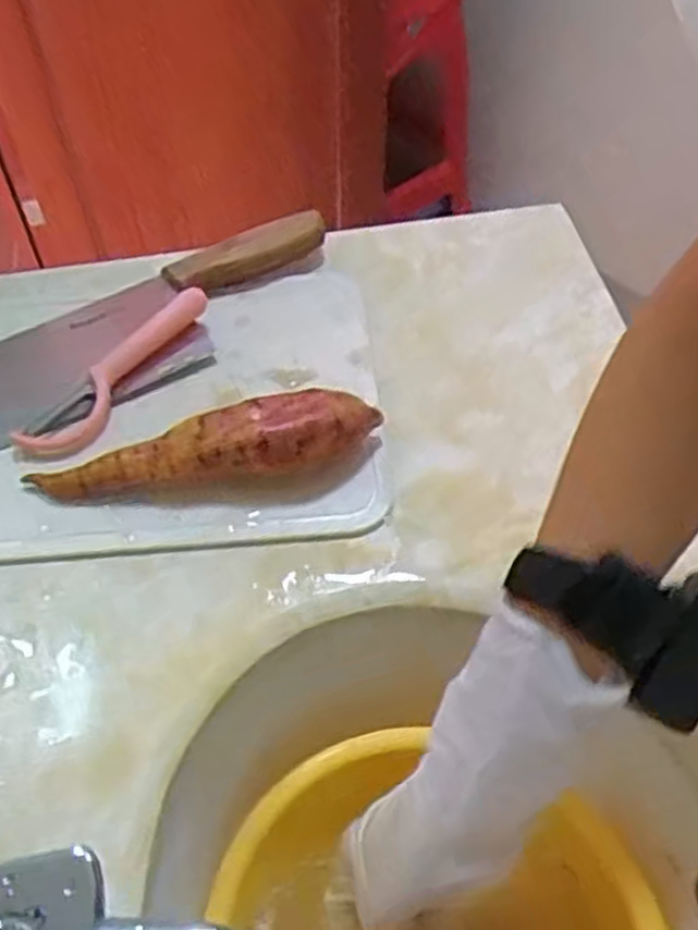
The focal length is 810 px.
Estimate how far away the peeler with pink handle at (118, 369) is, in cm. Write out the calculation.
Edge pixels: (23, 457), (208, 300)
Actual span ~ 15.2 cm
Apparent span = sqrt((208 - 23)**2 + (457 - 300)**2) = 243 px
Distance from the camera = focal length * actual span / apparent span = 810 * 15.2 / 243 = 50.7 cm
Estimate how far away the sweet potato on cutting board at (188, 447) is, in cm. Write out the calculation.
Edge pixels: (22, 479), (382, 420)
Actual span ~ 20.8 cm
Apparent span = sqrt((382 - 22)**2 + (479 - 420)**2) = 365 px
Distance from the camera = focal length * actual span / apparent span = 810 * 20.8 / 365 = 46.2 cm
